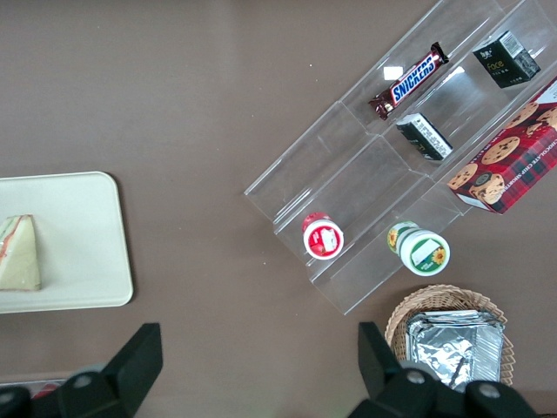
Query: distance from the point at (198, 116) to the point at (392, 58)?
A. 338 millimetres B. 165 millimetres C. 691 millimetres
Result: A
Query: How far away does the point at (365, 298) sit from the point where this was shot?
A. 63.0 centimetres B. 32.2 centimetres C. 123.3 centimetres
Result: A
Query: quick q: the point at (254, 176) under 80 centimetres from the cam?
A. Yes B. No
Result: A
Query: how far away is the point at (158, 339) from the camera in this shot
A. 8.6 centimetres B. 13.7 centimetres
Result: B
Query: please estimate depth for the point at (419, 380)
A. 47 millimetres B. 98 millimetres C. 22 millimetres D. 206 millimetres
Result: B
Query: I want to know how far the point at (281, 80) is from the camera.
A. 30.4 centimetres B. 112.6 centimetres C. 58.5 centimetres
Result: C
